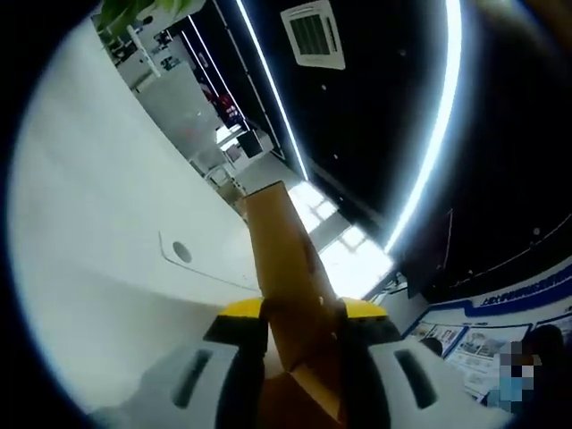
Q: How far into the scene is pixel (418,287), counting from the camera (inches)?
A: Somewhere near 40 in.
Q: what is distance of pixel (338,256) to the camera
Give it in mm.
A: 4640 mm or so.
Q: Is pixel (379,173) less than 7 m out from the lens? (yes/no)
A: yes
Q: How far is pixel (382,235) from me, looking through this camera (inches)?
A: 162 in or so.
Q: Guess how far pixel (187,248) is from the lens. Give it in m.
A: Looks like 0.27 m.
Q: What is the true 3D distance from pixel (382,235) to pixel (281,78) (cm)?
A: I'd say 401 cm.
